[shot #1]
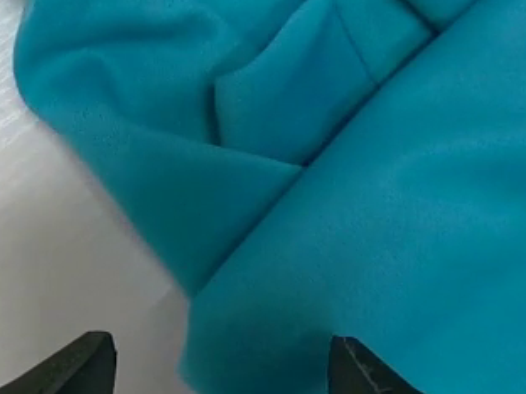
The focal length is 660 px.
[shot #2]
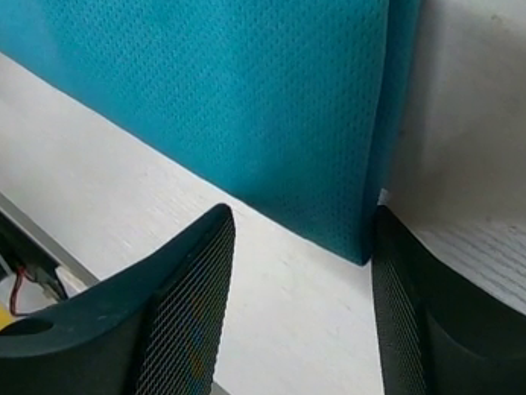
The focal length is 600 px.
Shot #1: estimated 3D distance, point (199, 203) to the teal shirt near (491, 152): 3.0 inches.
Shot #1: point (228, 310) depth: 6.5 inches.
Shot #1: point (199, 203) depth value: 6.7 inches.
